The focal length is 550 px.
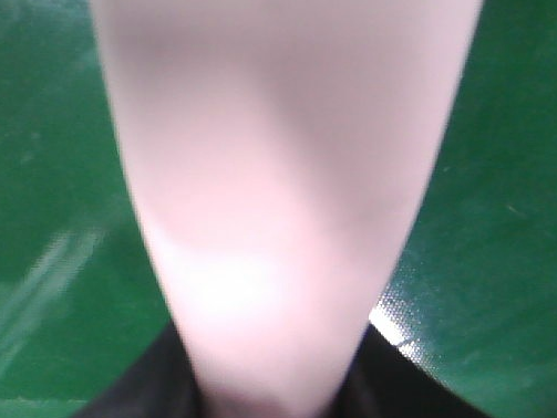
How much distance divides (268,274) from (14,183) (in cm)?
11.2

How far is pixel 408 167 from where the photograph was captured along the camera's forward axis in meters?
0.10

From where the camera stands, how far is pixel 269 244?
77mm

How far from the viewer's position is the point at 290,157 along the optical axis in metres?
0.07

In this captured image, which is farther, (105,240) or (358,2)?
(105,240)

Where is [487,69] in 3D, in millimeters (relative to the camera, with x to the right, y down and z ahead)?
(54, -36, 143)

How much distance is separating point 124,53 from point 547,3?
0.358 ft

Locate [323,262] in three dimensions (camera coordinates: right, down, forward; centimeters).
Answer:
(0.7, 0.8, 8.0)

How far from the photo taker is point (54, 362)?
0.626 feet

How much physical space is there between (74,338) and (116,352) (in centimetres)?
1.5

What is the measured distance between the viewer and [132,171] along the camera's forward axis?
0.09 m

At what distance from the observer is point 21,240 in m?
0.17

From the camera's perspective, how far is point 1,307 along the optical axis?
0.592ft

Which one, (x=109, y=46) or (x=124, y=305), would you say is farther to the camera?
(x=124, y=305)

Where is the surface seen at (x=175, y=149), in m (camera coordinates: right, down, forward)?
(-0.015, -0.008, 0.077)

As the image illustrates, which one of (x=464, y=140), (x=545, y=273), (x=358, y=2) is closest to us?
(x=358, y=2)

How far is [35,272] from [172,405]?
119 mm

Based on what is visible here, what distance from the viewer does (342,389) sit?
3.52 inches

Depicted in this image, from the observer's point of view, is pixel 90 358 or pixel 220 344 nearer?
pixel 220 344

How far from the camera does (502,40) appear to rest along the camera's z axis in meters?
0.14

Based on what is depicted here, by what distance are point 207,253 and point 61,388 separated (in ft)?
0.48

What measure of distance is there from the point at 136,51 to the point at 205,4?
1.2cm

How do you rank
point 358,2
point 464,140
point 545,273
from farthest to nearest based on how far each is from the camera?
point 545,273 → point 464,140 → point 358,2
